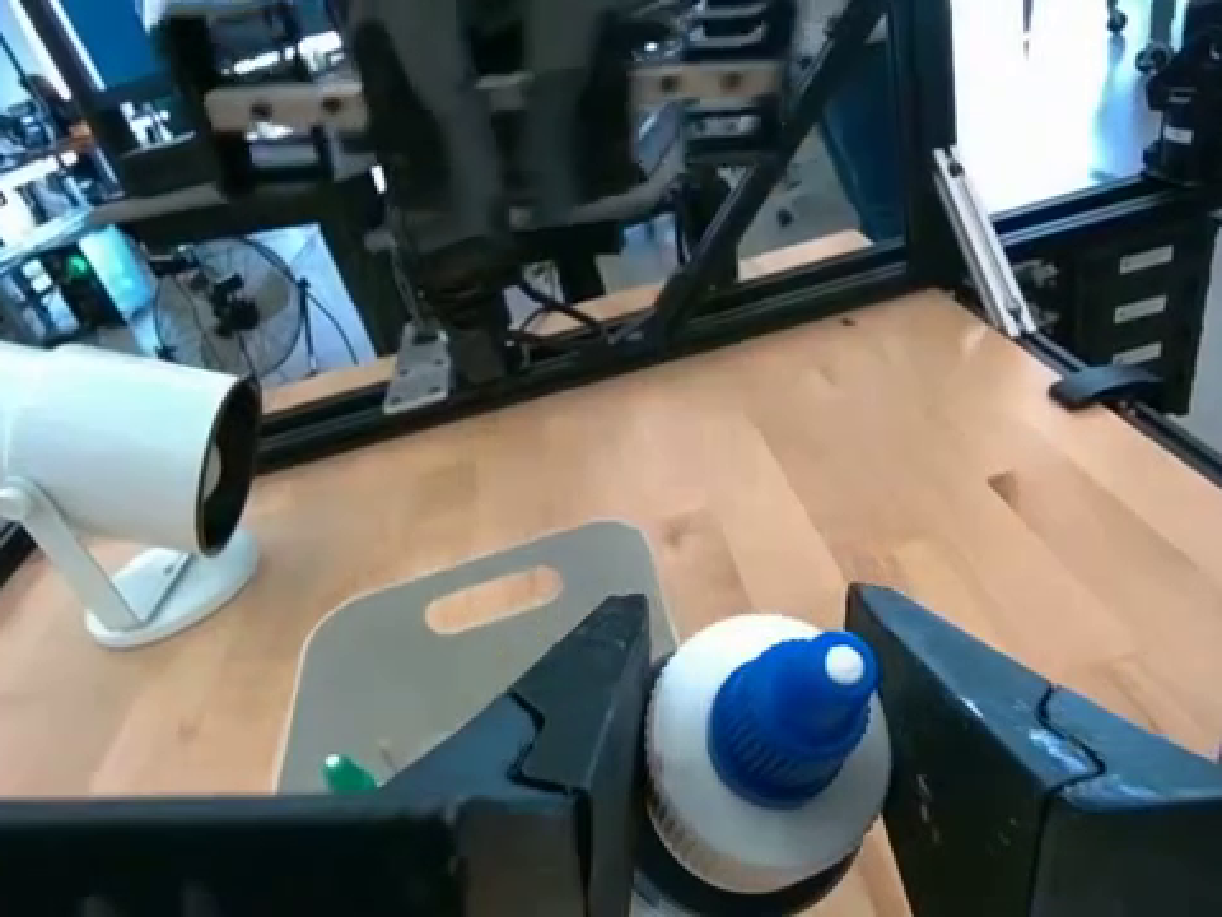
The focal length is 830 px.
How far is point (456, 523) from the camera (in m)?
0.52
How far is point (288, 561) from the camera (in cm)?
52.6
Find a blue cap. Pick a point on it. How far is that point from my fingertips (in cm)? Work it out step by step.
Where the fingertips would meet: at (742, 613), depth ≈ 11.0 cm
Blue cap: at (754, 762), depth ≈ 7.7 cm
Forward = object depth - fingertip depth = 7.7 - 11.0 = -3.3 cm
Right of the fingertips ≈ -0.2 cm
Down from the fingertips ≈ 0.8 cm
Distance = √(forward² + right² + down²) = √((-3.3)² + (-0.2)² + 0.8²) = 3.4 cm
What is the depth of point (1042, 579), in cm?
37.4
